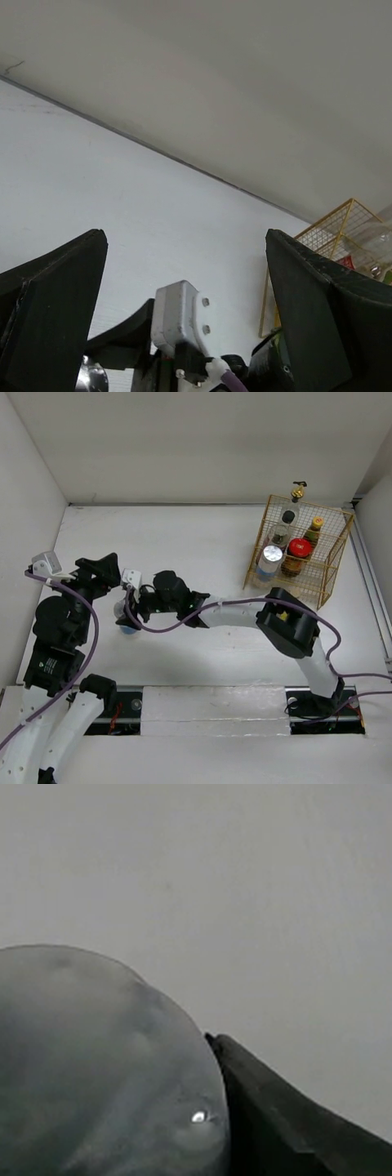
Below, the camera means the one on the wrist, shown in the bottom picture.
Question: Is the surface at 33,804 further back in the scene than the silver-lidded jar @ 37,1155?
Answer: Yep

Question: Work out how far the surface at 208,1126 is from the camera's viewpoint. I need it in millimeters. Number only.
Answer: 109

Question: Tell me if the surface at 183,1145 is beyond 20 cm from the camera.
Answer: Nope

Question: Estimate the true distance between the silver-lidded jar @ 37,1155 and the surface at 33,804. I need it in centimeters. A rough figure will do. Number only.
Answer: 24

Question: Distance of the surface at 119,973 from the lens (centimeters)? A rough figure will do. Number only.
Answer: 12

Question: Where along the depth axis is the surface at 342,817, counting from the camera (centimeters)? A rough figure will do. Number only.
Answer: 31

